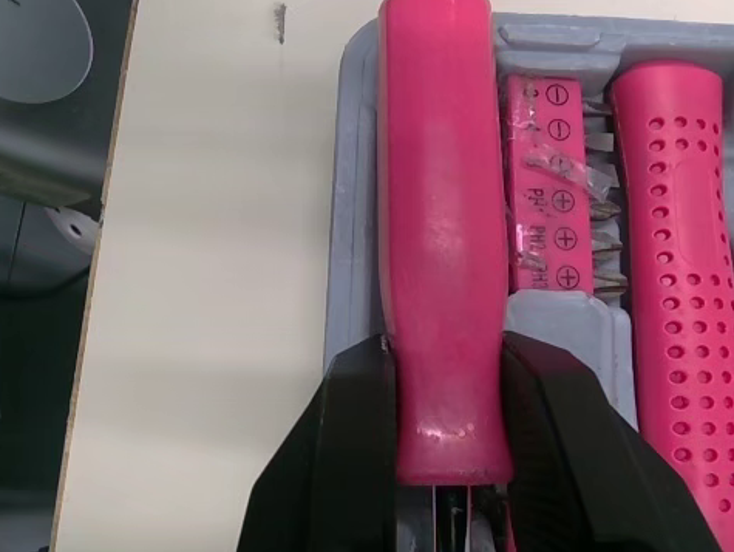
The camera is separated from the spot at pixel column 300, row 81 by 145 millimetres.
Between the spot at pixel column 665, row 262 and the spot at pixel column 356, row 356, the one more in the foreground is the spot at pixel column 356, row 356.
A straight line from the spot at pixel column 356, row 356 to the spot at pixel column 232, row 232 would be 60 millimetres long.
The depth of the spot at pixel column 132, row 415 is 129 millimetres.
